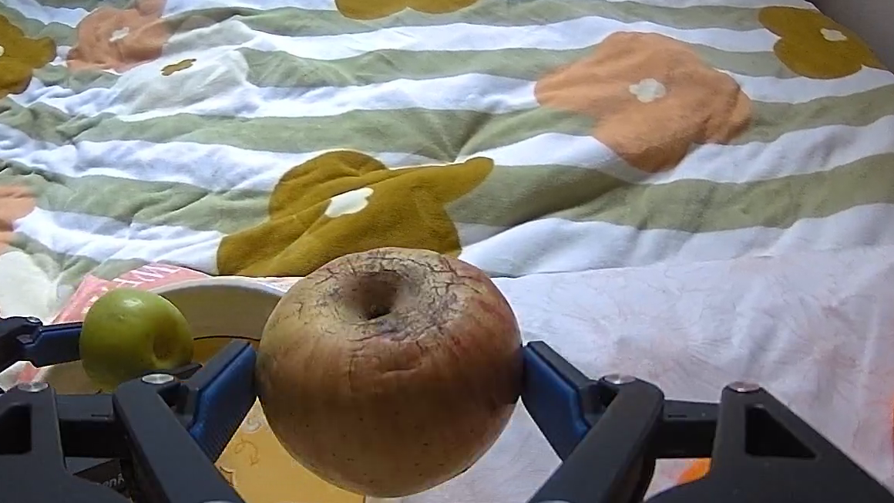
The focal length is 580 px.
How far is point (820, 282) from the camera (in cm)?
25.8
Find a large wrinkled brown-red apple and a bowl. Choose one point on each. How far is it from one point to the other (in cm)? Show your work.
Large wrinkled brown-red apple: at (388, 389), depth ≈ 11.2 cm
Bowl: at (223, 297), depth ≈ 27.6 cm
Difference in the image plane ≈ 8.1 cm
Depth difference = 27.6 − 11.2 = 16.4 cm
Straight-line distance = √(difference in the image plane² + depth difference²) = √(8.1² + 16.4²) = 18.3 cm
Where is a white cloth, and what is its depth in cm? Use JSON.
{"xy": [761, 312], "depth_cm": 25.5}
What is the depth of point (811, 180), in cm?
52.5
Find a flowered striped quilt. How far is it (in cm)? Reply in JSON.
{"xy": [377, 102], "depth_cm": 74.0}
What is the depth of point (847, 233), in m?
0.45
